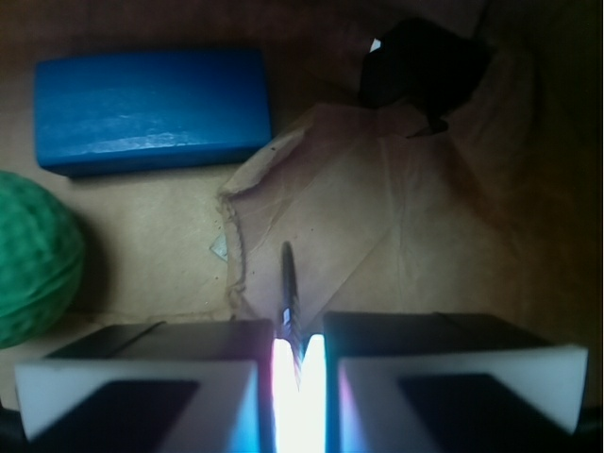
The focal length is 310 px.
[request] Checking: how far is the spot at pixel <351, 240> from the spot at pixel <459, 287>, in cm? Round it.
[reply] 4 centimetres
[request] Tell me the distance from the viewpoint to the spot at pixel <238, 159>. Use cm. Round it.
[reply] 9 centimetres
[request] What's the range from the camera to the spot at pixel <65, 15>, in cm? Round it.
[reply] 8 centimetres
